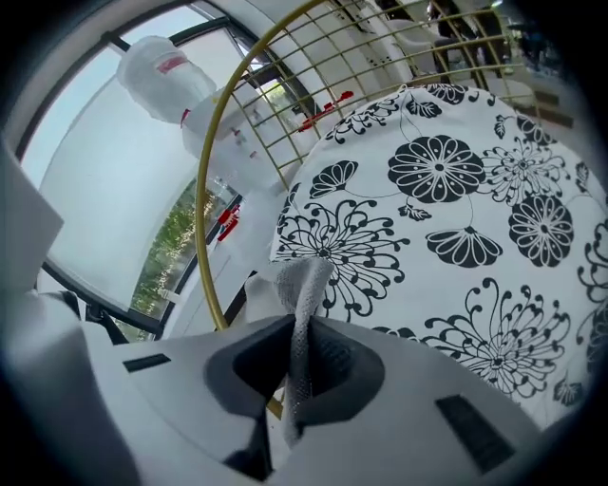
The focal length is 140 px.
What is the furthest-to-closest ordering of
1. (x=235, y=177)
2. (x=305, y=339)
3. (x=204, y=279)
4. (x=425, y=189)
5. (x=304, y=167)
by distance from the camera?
1. (x=235, y=177)
2. (x=304, y=167)
3. (x=204, y=279)
4. (x=425, y=189)
5. (x=305, y=339)

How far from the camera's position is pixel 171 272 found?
3.189ft

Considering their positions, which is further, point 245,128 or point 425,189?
point 245,128

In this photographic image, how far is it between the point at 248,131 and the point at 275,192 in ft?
0.846

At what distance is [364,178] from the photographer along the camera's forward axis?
0.151 metres

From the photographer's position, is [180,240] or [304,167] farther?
[180,240]

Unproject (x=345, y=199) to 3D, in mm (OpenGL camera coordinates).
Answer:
(54, 55, -162)

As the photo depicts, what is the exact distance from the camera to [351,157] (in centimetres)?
15.2

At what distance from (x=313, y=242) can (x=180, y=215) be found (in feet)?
4.014

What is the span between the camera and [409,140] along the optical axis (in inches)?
4.62

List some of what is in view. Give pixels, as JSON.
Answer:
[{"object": "grey cloth", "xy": [299, 293]}]

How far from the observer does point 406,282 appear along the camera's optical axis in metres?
0.107

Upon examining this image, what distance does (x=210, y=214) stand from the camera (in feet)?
3.624

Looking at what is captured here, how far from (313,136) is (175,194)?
1026 mm

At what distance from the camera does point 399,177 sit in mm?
131

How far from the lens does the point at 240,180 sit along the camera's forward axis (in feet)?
1.784

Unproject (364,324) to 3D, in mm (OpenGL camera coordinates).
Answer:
(55, -67, -108)

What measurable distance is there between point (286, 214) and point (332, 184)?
0.244 feet
